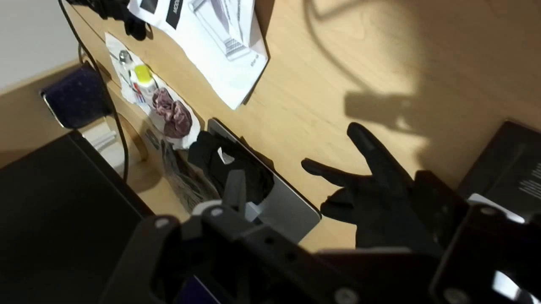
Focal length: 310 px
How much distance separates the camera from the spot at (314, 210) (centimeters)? 46 cm.
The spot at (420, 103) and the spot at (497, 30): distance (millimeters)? 75 mm.
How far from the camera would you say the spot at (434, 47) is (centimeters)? 23 cm.
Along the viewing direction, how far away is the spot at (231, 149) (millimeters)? 485 mm.
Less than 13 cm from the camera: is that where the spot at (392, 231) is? Nope.
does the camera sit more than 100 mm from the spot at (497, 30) Yep.
